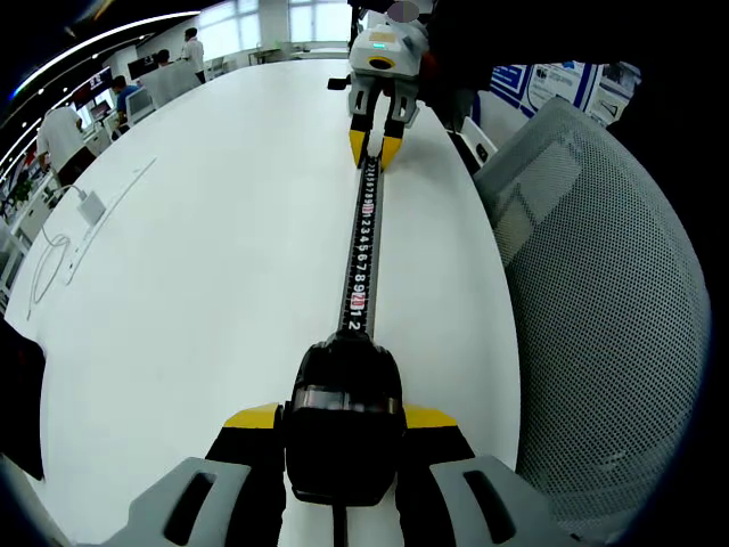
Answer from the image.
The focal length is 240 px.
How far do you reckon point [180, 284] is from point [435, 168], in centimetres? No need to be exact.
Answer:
34 cm
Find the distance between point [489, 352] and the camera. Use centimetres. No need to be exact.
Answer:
17 cm
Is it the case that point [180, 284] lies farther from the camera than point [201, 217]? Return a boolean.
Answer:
false
